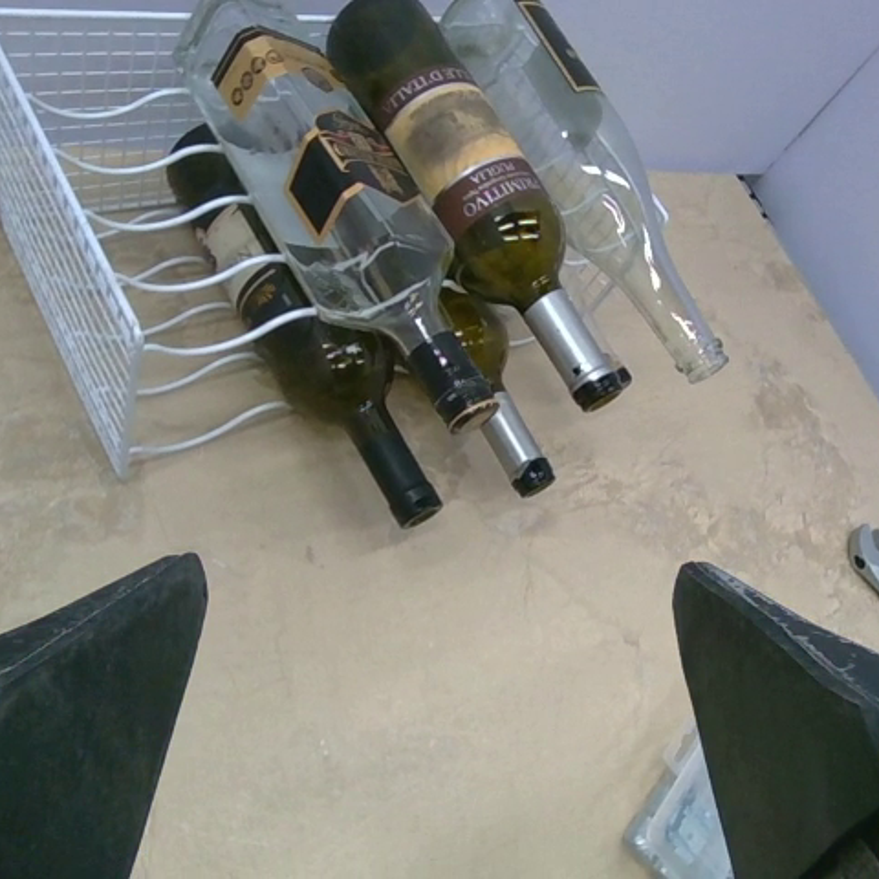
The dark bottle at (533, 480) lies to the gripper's right.
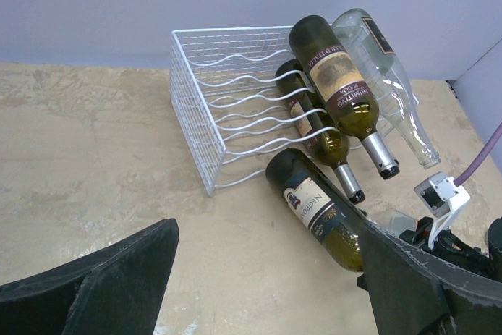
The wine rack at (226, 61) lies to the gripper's left.
